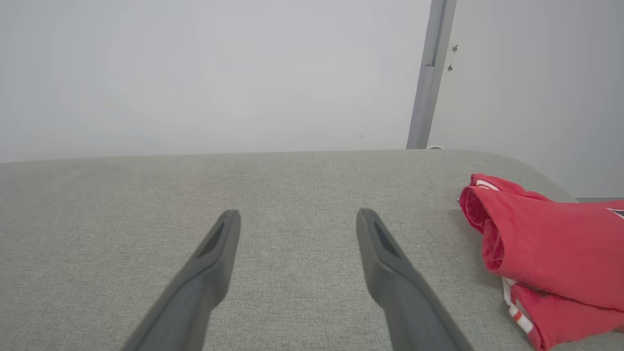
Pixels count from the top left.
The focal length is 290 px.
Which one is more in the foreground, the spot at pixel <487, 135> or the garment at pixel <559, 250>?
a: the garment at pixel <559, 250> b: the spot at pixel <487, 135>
a: the garment at pixel <559, 250>
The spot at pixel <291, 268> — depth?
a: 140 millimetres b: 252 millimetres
b: 252 millimetres
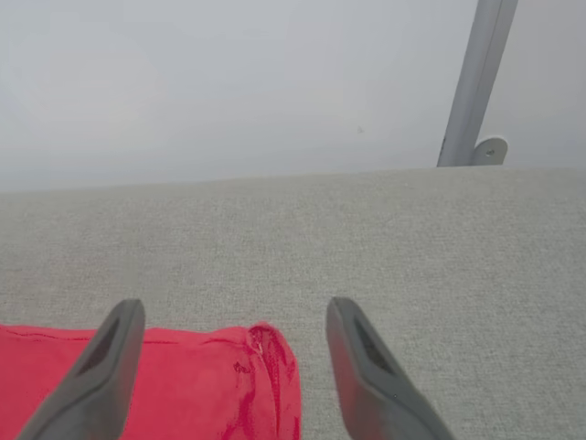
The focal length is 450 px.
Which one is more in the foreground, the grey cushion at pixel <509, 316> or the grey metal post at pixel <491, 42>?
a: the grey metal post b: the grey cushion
b: the grey cushion
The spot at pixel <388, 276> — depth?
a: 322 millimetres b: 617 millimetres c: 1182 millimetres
a: 322 millimetres
